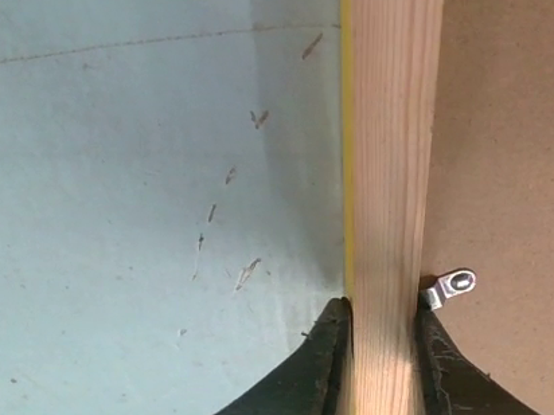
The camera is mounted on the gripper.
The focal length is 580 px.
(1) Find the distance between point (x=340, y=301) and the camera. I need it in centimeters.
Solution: 14.6
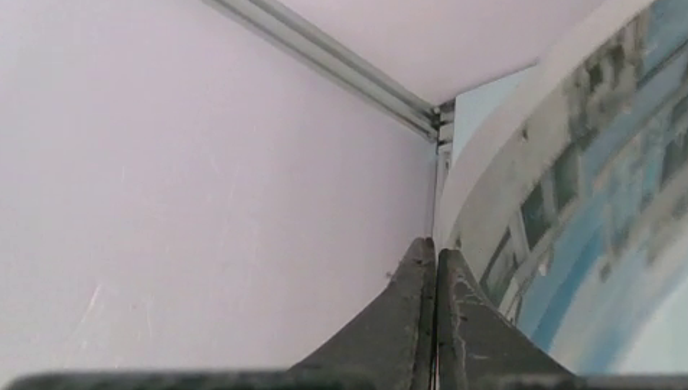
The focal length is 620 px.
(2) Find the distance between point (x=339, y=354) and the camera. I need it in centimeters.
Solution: 8.5
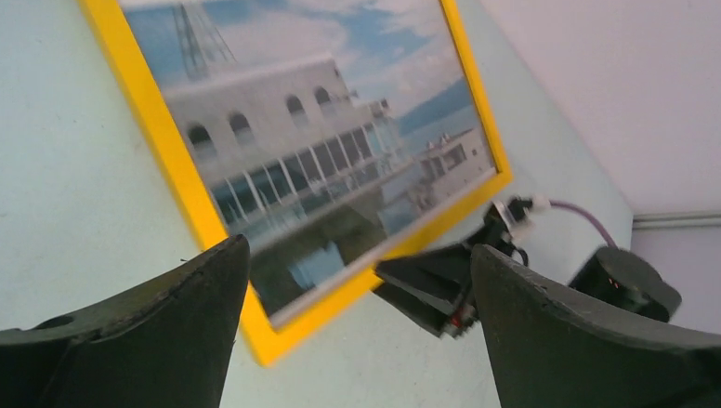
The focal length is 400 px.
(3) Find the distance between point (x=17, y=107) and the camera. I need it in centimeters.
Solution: 26.2
